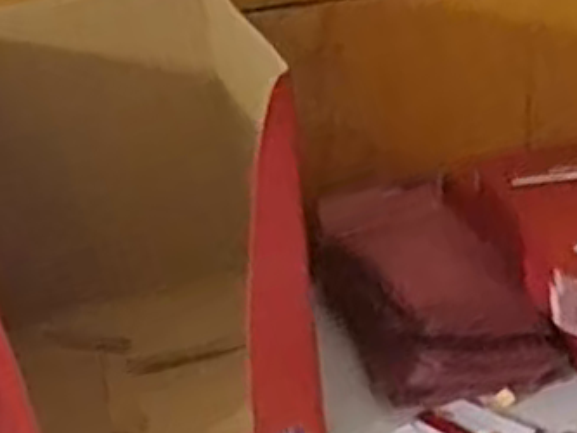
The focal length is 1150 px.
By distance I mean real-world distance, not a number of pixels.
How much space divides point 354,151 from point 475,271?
0.16m

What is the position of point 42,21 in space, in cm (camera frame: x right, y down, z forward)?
(-16.6, -13.1, 77.2)

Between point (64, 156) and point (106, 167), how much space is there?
0.03m

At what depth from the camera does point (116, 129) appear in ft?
2.59

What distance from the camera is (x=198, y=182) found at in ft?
2.63

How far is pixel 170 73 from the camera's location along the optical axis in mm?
783

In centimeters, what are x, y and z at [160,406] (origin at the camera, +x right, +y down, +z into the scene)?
(-8.2, 12.1, 73.2)

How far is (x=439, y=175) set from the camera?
88.0 cm

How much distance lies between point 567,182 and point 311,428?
10.95 inches

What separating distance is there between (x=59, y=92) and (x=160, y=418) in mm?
230

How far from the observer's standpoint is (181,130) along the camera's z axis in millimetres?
791

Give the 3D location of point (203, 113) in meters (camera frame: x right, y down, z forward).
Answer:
(-0.058, -0.071, 0.791)

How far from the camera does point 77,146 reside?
0.79 m

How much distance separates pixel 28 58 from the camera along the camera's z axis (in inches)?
30.32

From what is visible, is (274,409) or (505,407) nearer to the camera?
(274,409)

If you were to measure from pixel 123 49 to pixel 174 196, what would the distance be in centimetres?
10.7

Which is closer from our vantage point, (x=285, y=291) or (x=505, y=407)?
(x=285, y=291)

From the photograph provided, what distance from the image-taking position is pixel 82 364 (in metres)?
0.78

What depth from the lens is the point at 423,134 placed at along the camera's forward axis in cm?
88.5

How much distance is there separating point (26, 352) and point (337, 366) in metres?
0.22
